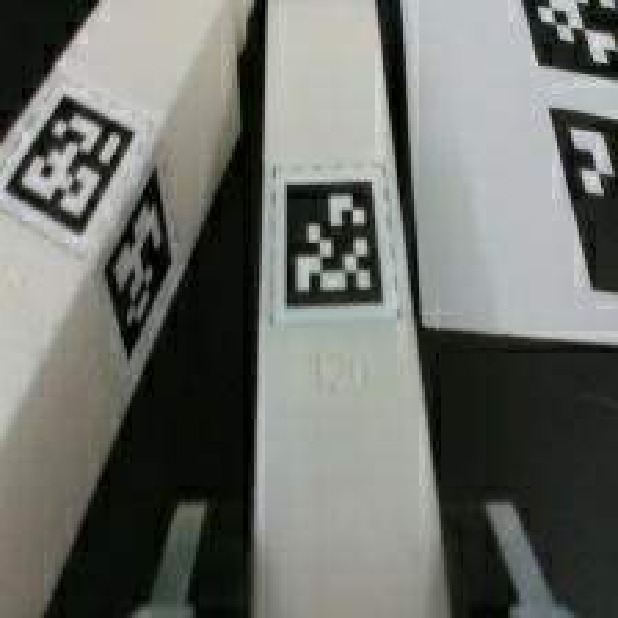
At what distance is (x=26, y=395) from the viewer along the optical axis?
0.267ft

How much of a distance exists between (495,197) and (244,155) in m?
0.084

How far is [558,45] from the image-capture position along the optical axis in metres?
0.177

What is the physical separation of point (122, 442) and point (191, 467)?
1.8 centimetres

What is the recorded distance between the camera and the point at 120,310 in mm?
105

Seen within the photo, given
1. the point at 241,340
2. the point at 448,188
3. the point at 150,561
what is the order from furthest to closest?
1. the point at 448,188
2. the point at 241,340
3. the point at 150,561

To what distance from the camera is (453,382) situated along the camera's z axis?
12.0cm

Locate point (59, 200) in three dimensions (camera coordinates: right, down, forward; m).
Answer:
(-0.057, -0.013, 0.098)

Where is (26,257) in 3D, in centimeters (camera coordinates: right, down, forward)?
(-6.0, -0.5, 9.2)

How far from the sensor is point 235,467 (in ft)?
0.358

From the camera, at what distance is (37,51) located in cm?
16.2

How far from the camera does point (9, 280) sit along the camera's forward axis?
0.293 feet

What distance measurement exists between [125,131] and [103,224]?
0.057ft

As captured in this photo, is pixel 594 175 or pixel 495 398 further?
pixel 594 175

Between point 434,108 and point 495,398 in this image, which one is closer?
point 495,398

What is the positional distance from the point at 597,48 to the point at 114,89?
181mm

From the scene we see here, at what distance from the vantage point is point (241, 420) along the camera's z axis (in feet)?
0.373

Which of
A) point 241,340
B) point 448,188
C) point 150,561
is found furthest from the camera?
point 448,188

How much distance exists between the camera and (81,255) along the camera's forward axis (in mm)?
93

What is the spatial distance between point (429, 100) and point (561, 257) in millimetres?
54

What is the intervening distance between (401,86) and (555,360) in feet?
0.247

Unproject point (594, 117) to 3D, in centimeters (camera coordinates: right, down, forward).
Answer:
(10.4, -3.9, 16.2)

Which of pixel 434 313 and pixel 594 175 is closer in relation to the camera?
pixel 434 313
